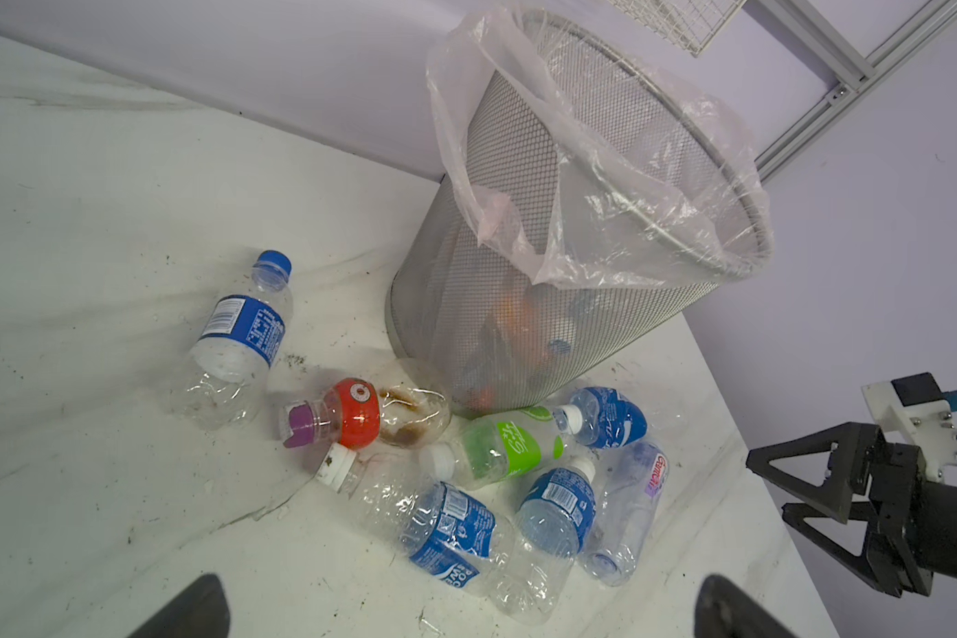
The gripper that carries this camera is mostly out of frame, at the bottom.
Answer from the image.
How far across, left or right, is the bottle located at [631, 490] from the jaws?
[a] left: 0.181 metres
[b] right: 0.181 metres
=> b
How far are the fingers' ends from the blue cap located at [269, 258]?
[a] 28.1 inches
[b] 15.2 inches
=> b
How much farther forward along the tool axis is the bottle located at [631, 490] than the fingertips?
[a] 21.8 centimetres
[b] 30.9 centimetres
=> b
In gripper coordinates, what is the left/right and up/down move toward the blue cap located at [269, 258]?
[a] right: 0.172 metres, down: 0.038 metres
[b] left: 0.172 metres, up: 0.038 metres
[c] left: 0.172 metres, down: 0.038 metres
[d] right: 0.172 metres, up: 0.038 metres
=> c
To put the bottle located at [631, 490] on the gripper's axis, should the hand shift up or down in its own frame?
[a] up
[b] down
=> b
